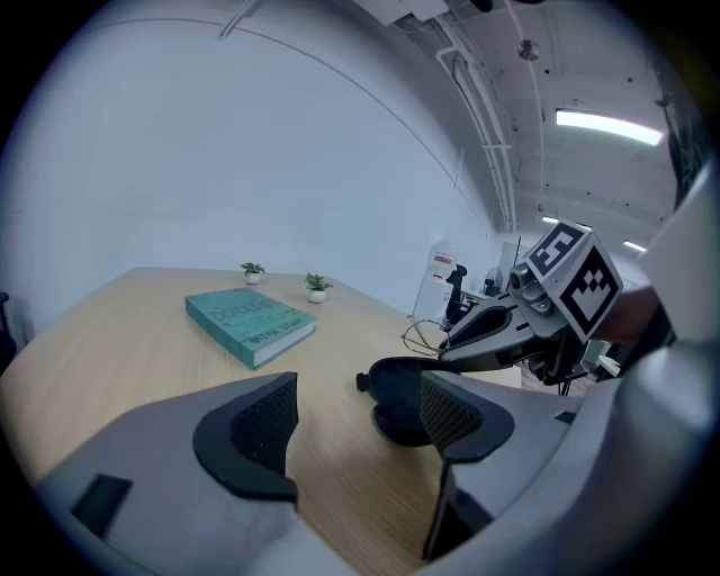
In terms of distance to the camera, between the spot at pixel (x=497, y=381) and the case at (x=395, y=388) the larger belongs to the spot at pixel (x=497, y=381).
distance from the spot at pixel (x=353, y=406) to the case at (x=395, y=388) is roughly 2.7 inches
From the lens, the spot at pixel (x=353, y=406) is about 7.9 inches away.
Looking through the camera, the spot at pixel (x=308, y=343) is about 12.7 inches away.
